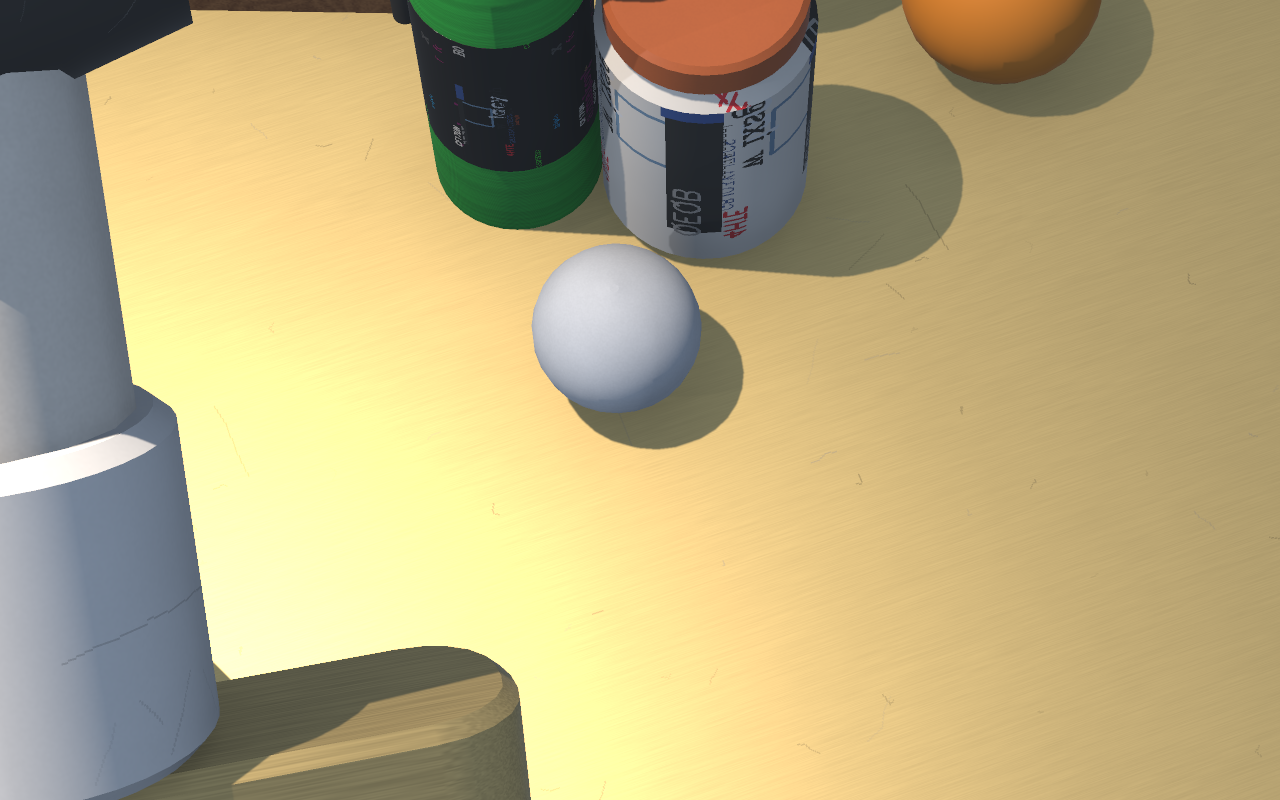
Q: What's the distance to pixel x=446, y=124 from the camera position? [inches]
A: 34.2
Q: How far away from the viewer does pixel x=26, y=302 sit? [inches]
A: 13.9
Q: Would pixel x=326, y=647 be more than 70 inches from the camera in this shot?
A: no
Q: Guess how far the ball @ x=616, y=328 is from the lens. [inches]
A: 33.0
